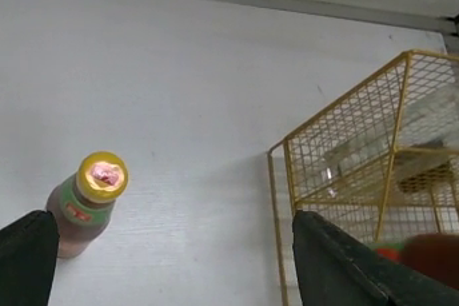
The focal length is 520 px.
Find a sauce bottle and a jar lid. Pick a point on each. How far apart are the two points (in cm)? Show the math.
Sauce bottle: at (82, 201), depth ≈ 35.9 cm
Jar lid: at (103, 174), depth ≈ 34.1 cm
Difference across the image ≈ 2.6 cm
Depth difference = 35.9 − 34.1 = 1.8 cm
Total distance = √(difference across the image² + depth difference²) = √(2.6² + 1.8²) = 3.2 cm
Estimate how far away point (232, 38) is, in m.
0.663
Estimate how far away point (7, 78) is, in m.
0.536
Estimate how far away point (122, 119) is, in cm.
57.0
